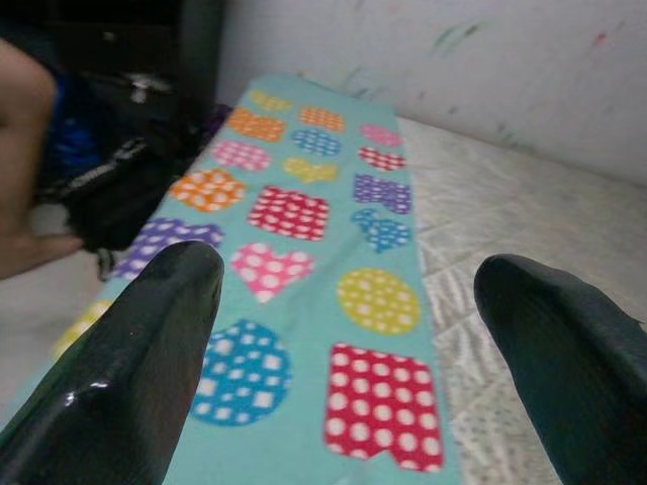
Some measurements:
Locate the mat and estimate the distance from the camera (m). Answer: x=303, y=252, 0.656 metres
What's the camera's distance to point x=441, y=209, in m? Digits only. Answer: 0.912
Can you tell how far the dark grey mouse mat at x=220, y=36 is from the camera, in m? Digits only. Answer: Can't see any dark grey mouse mat
